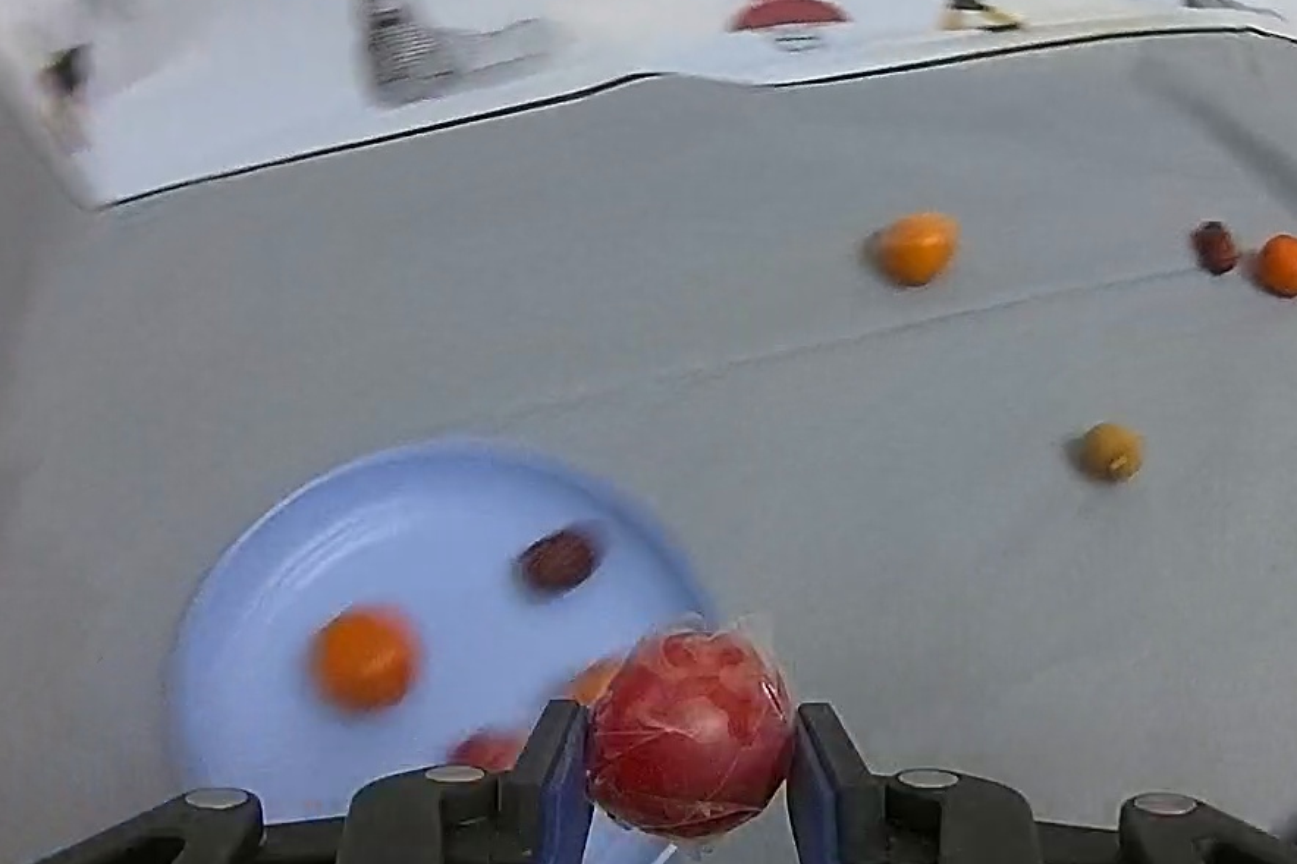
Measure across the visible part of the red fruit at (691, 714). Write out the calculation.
Real size: about 2.8 cm
Edge pixels: (682, 839), (698, 631)
Size in the image = sqrt((698 - 682)^2 + (839 - 631)^2) = 209 px
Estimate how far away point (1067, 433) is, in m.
0.495
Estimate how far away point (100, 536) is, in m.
0.391
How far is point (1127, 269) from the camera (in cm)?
56.8
